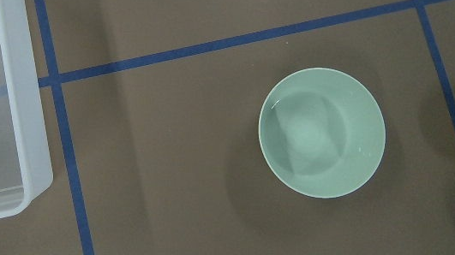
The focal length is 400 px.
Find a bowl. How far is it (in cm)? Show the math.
Pixel: (320, 120)
Opposite edges: (322, 68), (322, 197)
Span in the image = 197 - 68 = 129 px
Real span ≈ 12.0 cm
Distance from the camera = focal length × real span / span in the image = 400 × 12.0 / 129 = 37.2 cm
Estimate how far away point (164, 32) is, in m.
0.412
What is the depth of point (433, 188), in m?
0.408
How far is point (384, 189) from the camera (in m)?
0.405
